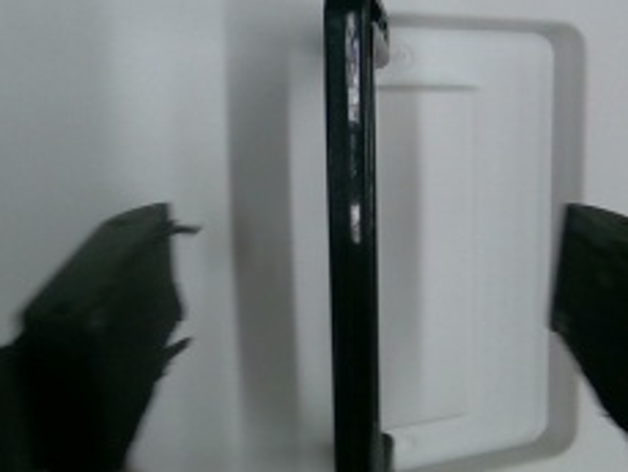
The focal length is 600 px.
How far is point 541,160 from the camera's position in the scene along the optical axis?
0.148m

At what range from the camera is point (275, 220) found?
130 mm

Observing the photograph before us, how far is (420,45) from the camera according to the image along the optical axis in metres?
0.135

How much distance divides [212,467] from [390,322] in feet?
0.167

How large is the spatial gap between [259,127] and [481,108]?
0.054m

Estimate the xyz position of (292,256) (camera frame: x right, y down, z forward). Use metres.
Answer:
(-0.005, 0.004, 0.132)

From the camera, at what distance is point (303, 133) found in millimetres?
129

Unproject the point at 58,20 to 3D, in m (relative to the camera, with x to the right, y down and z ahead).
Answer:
(-0.050, -0.043, 0.116)

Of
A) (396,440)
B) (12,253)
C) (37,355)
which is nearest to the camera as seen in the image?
(37,355)

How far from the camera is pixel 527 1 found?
13.8 cm

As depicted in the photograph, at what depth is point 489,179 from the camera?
144 millimetres

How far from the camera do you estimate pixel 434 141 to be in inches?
5.46

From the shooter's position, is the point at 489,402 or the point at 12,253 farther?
the point at 489,402

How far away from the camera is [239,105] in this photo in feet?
0.412

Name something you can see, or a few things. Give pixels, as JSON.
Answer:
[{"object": "lid", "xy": [352, 174]}]

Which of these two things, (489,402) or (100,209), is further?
(489,402)

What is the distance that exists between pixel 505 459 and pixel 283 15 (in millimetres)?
122
